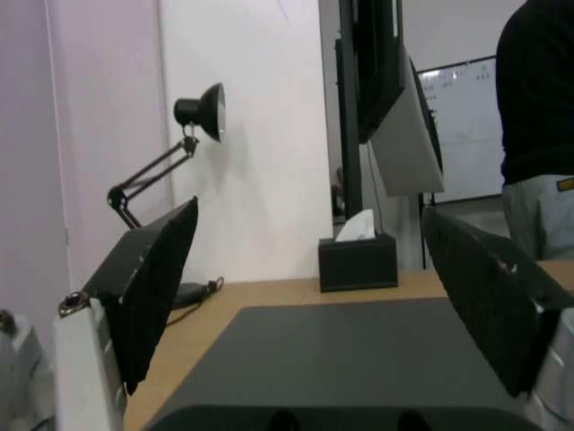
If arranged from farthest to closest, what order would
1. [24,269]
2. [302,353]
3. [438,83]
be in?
[438,83]
[24,269]
[302,353]

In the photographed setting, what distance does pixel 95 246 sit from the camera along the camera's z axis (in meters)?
1.001

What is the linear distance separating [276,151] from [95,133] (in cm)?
62.8

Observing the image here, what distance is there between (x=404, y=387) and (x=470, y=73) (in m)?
3.073

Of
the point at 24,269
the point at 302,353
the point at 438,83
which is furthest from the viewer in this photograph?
the point at 438,83

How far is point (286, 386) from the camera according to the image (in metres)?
0.390

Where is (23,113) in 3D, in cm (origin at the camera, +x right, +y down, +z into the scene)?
(-79.9, -23.4, 87.0)

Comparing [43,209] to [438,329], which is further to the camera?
[43,209]

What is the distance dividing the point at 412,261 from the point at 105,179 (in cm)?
286.5

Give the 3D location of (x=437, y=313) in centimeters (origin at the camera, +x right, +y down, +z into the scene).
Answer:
(28.5, 13.7, 54.8)

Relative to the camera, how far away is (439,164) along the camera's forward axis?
181.9 centimetres

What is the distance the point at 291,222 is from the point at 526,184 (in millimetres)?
1009

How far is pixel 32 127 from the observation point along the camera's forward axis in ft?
2.939

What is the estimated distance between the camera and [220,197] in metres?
0.937

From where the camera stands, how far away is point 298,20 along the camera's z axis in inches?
34.84

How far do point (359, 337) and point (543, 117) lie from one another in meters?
1.185

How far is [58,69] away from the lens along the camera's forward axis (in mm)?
988

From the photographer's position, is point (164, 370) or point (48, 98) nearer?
point (164, 370)

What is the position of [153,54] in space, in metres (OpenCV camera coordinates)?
(-0.435, -0.396, 0.941)

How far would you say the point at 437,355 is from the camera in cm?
41.7

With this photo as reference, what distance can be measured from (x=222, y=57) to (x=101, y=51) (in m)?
0.421

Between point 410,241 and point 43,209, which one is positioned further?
point 410,241

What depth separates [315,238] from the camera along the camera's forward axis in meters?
0.903
